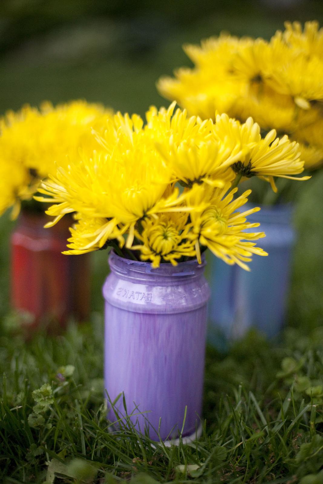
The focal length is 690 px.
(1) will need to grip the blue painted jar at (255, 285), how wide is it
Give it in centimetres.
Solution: The blue painted jar at (255, 285): about 9.1 centimetres.
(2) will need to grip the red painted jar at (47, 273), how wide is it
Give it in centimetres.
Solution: The red painted jar at (47, 273): about 8.4 centimetres.
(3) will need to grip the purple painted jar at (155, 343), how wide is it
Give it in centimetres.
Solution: The purple painted jar at (155, 343): about 7.8 centimetres.
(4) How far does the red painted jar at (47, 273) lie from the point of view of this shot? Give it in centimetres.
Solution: The camera is 71.0 centimetres from the red painted jar at (47, 273).
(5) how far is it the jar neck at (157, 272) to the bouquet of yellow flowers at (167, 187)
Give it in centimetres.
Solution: Close to 6.4 centimetres.
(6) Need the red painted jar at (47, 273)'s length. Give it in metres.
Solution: I'd put the red painted jar at (47, 273) at 0.121 metres.
